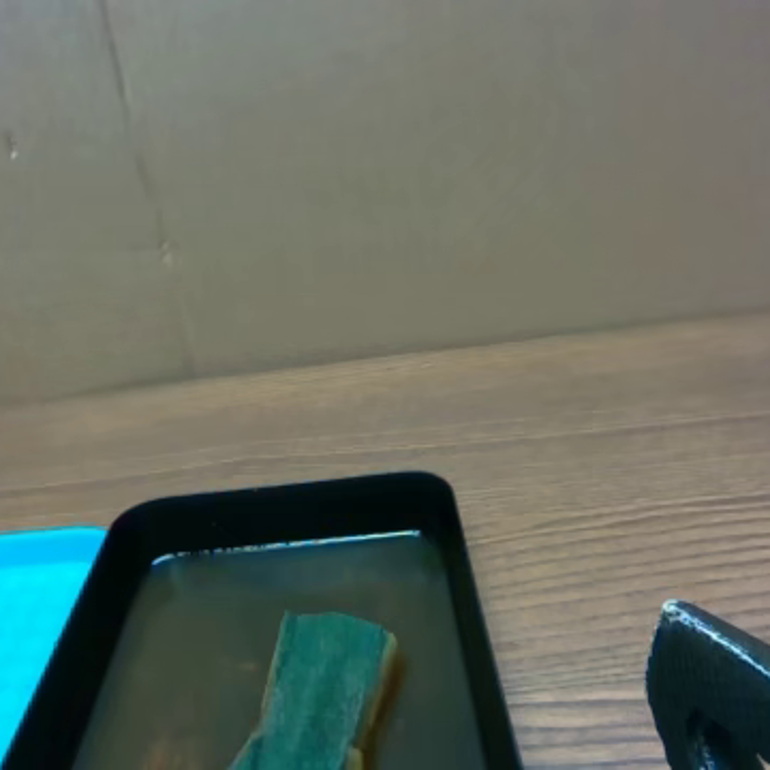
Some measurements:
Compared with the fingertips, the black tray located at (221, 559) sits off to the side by 5 centimetres to the left.
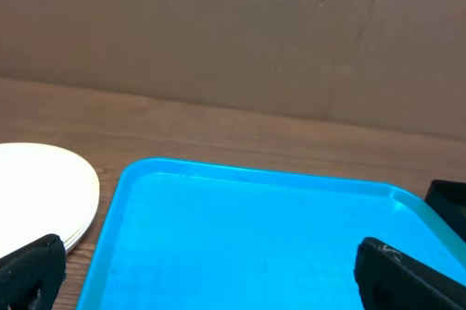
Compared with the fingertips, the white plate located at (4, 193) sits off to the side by 22 centimetres to the left.
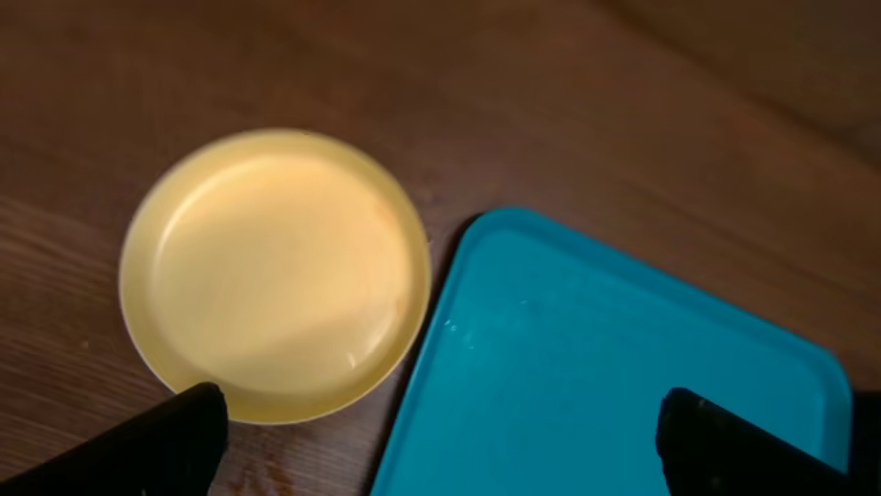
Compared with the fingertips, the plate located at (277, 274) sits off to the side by 11 centimetres to the left.
